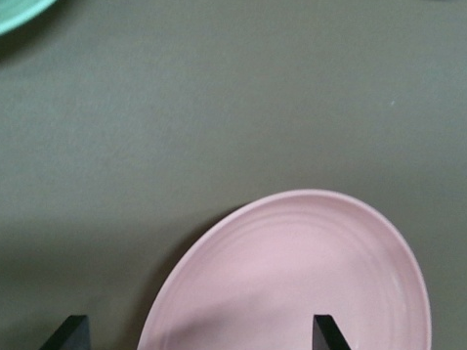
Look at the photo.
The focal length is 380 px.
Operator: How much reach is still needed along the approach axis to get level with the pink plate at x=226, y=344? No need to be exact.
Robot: The pink plate at x=226, y=344 lies ahead of the gripper tips, along the gripper axis, by 5 cm.
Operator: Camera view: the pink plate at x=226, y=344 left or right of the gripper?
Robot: With the gripper as reference, the pink plate at x=226, y=344 sits to the right.
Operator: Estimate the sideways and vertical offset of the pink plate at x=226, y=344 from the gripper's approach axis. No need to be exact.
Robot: In the gripper's frame, pointing the fingers straight at the pink plate at x=226, y=344 calls for a shift of 1 cm to the right and 4 cm down.
